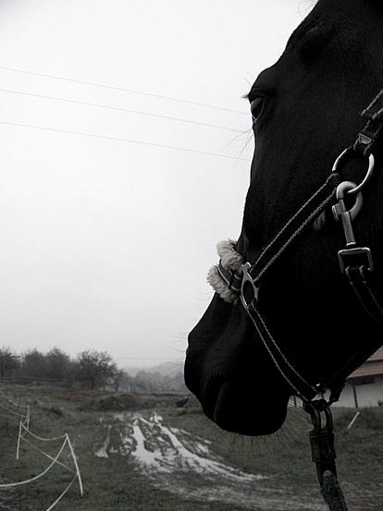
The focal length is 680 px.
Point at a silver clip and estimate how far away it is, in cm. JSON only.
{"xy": [346, 212], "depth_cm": 83.3}
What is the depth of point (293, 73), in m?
0.95
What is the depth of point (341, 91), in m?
0.89
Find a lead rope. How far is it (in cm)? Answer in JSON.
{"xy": [325, 454], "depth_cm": 101.4}
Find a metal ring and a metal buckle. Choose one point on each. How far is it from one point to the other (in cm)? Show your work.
Metal ring: at (366, 175), depth: about 82.1 cm
Metal buckle: at (355, 258), depth: about 82.7 cm
Difference in the image plane: about 10.1 cm
Depth difference = 82.7 - 82.1 = 0.6 cm
Straight-line distance = sqrt(difference in the image plane^2 + depth difference^2) = sqrt(10.1^2 + 0.6^2) = 10.1 cm
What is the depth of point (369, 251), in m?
0.82
